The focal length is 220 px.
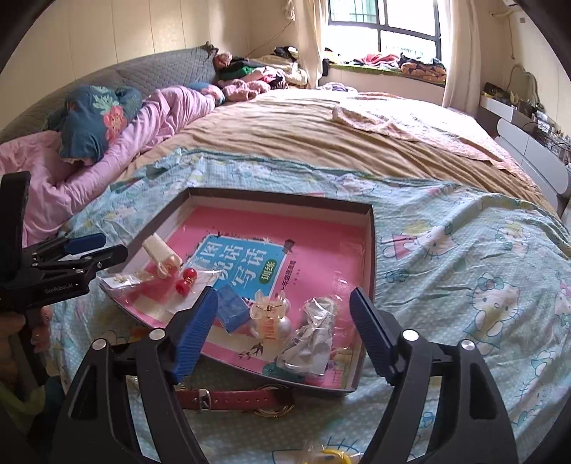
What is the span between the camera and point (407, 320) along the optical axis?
7.09 inches

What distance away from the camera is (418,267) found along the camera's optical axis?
0.728ft

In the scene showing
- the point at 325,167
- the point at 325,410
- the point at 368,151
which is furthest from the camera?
the point at 368,151

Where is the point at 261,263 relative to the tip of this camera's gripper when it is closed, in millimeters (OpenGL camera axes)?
(-28, 3, -126)

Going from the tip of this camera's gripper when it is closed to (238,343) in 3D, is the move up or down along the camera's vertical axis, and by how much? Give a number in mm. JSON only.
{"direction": "down", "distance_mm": 66}

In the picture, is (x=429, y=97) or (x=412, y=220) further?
(x=429, y=97)

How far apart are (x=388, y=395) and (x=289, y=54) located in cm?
284.7

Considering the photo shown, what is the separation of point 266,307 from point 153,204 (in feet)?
1.19

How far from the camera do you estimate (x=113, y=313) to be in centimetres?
20.8

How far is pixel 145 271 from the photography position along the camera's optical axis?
0.26 metres

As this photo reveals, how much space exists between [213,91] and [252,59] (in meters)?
1.22

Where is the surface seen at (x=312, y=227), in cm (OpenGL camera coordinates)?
(4.0, 1.0, -29.7)

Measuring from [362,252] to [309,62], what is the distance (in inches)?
96.25

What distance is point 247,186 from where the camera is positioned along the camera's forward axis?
400 millimetres

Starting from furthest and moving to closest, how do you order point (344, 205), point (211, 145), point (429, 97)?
point (429, 97) → point (211, 145) → point (344, 205)

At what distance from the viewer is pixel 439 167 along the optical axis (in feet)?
1.32

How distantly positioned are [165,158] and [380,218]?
1.896 feet

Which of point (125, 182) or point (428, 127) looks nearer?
point (125, 182)

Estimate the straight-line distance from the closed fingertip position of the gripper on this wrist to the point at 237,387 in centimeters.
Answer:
11.1

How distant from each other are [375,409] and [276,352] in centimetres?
10.5

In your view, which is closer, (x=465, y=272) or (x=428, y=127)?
(x=465, y=272)

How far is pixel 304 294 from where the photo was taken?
22.1 centimetres

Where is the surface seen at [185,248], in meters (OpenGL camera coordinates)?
(-0.139, -0.020, -0.287)

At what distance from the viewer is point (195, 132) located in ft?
2.58

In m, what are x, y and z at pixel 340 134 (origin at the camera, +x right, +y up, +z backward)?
(0.167, 0.293, -0.574)

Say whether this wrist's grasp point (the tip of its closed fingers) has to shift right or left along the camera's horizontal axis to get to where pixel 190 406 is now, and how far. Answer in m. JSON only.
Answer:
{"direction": "left", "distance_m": 0.059}

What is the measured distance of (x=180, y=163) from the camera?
539mm
